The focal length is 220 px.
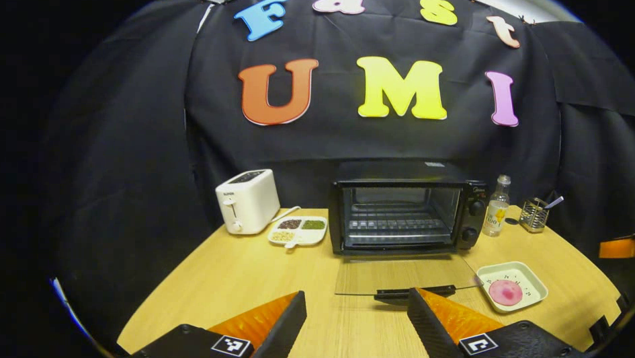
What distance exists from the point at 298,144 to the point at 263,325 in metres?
0.723

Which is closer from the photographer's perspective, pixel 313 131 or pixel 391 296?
pixel 391 296

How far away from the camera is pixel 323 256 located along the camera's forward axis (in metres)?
0.454

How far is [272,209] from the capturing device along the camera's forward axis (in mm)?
670

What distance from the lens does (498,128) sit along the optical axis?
23.85 inches

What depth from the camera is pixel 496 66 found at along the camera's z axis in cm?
54.7

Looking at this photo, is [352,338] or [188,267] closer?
[352,338]

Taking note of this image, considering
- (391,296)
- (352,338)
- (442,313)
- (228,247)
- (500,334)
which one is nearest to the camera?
(500,334)

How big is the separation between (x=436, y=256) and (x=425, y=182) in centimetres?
20.1

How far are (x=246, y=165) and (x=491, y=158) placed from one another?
0.959 meters

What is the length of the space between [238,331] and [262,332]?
14 mm

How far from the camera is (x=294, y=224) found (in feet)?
1.941

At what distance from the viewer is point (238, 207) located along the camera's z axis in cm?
53.8

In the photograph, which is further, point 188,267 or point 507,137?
point 507,137

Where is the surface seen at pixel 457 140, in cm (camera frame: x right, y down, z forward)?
(50.8, -18.0, 66.7)

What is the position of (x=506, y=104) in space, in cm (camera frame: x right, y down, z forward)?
(73.0, -38.9, 57.0)

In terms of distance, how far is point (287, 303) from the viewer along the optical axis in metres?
0.118

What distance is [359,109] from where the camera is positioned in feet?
2.398

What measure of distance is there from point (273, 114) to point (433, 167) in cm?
58.2

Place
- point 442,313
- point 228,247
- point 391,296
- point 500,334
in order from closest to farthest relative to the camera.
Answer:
point 500,334
point 442,313
point 391,296
point 228,247

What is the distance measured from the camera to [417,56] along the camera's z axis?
25.26 inches

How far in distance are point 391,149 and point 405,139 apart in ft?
0.222

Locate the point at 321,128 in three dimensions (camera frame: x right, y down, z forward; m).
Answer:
(0.009, -0.208, 0.756)
